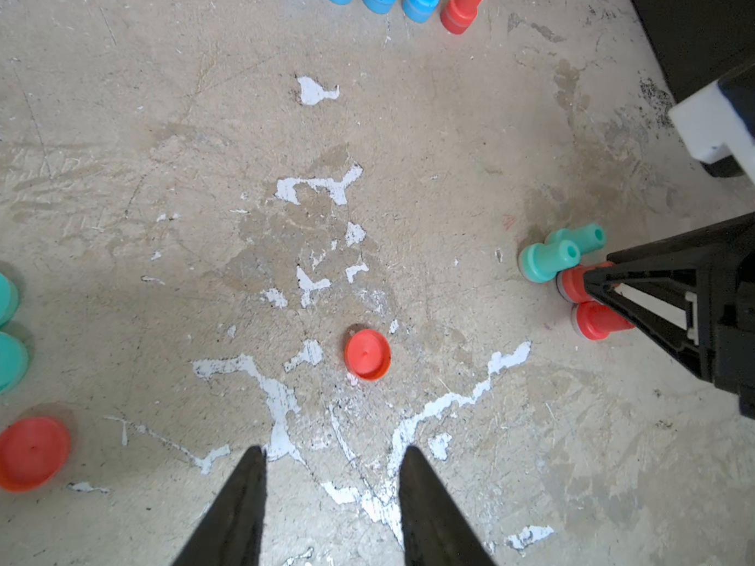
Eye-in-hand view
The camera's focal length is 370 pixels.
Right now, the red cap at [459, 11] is 33 centimetres from the gripper tips.
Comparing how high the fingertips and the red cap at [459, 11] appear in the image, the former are lower.
